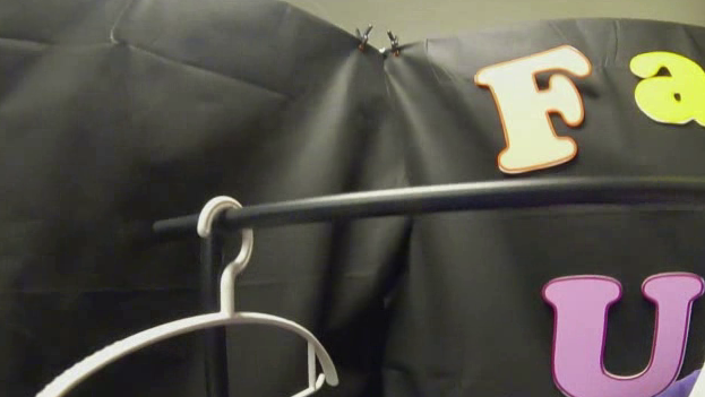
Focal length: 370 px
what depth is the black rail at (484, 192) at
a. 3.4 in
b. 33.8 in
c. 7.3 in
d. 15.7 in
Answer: c. 7.3 in
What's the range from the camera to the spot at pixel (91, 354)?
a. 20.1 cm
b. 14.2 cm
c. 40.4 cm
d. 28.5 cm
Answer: d. 28.5 cm
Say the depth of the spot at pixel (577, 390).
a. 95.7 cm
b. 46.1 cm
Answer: b. 46.1 cm
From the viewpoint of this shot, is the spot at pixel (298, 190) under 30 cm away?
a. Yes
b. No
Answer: b. No
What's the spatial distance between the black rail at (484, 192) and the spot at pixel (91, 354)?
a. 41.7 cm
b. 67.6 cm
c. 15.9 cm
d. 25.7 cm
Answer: a. 41.7 cm
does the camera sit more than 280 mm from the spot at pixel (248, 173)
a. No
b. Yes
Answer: b. Yes
